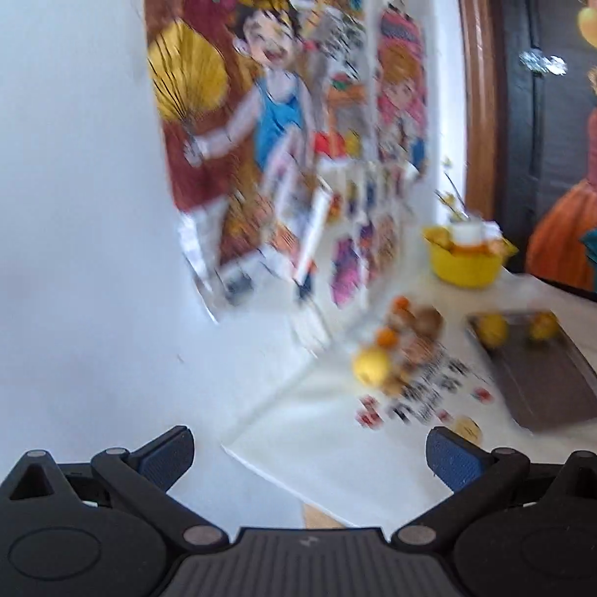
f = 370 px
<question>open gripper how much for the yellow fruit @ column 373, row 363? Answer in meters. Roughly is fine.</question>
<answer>0.06 m.</answer>
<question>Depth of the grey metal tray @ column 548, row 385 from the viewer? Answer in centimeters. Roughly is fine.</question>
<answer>51 cm.</answer>
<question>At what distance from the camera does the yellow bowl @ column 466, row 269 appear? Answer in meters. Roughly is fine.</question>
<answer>0.72 m.</answer>
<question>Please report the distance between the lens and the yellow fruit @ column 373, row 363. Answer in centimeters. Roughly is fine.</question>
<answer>52 cm.</answer>
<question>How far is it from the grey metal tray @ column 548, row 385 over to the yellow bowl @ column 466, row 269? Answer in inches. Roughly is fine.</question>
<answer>12 in.</answer>
